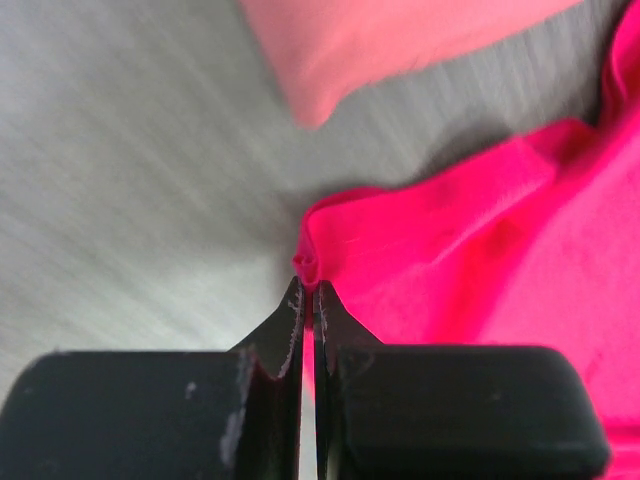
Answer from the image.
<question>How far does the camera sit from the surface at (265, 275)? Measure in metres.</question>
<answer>0.165 m</answer>
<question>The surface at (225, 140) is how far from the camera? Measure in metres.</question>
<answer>0.138 m</answer>
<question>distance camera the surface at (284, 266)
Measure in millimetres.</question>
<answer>166 mm</answer>
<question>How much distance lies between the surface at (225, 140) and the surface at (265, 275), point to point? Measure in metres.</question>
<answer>0.057 m</answer>
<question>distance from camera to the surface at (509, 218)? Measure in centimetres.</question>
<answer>18.4 cm</answer>
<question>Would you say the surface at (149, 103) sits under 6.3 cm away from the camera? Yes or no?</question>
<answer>no</answer>
